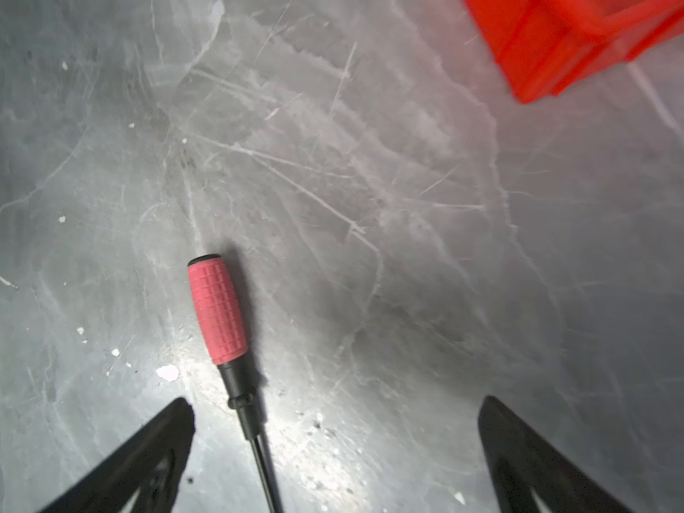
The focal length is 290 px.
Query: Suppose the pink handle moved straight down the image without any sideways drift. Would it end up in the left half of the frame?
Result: Yes
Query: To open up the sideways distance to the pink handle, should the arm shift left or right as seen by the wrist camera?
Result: Right
